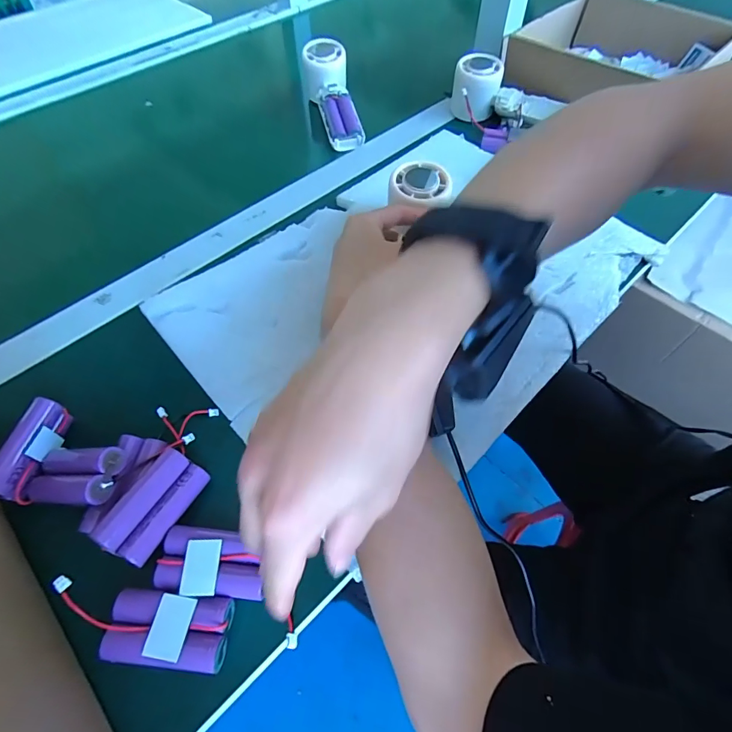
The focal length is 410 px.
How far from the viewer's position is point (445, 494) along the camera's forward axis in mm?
256

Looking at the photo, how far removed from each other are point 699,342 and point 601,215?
2.806 feet

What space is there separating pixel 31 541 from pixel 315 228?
13.25 inches

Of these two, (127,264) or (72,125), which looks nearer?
(72,125)

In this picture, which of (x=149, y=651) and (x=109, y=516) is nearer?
(x=149, y=651)

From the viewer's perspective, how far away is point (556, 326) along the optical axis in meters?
0.341

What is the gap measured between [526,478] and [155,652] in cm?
93.2

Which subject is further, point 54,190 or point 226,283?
point 54,190

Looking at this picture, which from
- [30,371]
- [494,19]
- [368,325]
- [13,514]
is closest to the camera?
[368,325]

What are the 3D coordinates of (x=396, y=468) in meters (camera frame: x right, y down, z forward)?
(0.012, 0.041, 0.165)

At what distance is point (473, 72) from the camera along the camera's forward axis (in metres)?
0.490

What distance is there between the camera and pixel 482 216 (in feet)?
0.597

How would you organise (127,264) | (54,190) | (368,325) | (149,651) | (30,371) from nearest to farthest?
(368,325)
(149,651)
(30,371)
(54,190)
(127,264)

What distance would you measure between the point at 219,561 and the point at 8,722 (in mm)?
103

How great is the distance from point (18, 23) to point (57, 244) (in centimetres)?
34.9

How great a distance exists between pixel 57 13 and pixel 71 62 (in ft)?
0.453

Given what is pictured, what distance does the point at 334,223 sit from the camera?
0.422m

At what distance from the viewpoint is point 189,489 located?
10.89 inches

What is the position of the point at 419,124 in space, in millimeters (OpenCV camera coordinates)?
(68, -306, 524)

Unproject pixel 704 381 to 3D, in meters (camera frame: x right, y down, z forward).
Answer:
(0.736, 0.033, 0.901)

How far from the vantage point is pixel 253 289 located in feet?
1.223

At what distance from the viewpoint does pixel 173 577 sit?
9.76 inches

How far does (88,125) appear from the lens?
0.705m
